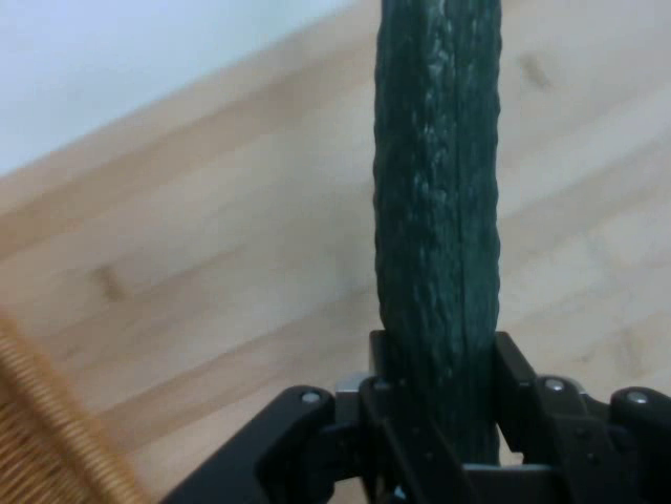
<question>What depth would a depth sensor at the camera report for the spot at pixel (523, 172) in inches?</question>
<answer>12.6 in</answer>
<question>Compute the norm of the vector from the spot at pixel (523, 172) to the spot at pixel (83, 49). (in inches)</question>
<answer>9.6 in</answer>
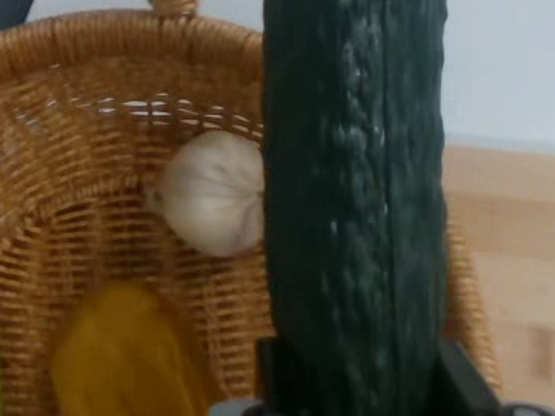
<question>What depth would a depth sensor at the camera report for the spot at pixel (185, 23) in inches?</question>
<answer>12.7 in</answer>
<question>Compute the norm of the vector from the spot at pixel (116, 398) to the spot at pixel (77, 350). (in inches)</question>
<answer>1.0 in</answer>
